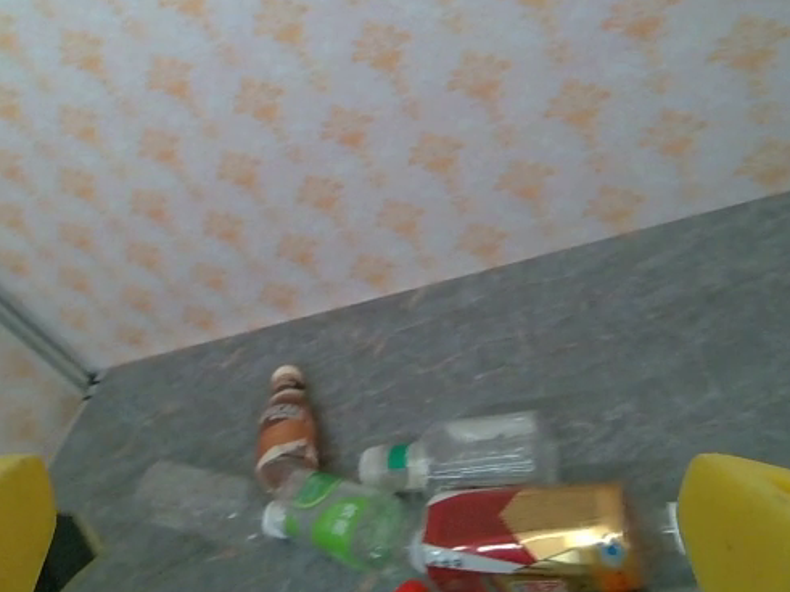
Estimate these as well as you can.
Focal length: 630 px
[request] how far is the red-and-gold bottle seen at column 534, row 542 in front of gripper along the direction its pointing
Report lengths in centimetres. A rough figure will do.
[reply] about 21 centimetres
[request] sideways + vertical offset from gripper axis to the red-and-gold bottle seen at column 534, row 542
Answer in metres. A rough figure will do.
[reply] 0.11 metres right, then 0.28 metres down
